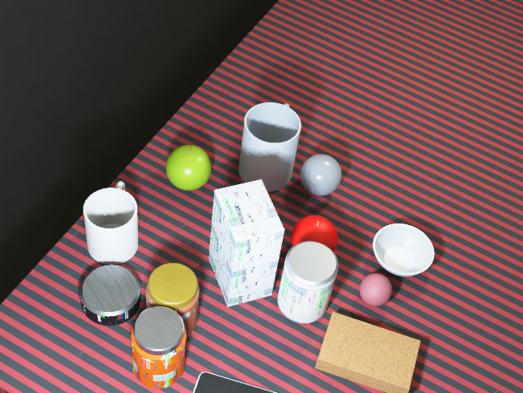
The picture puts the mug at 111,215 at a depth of 1.3 m.
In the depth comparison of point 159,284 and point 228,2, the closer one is point 159,284.
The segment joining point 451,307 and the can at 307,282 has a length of 0.3 m.
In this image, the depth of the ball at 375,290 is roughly 1.2 m.
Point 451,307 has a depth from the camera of 1.3 m.
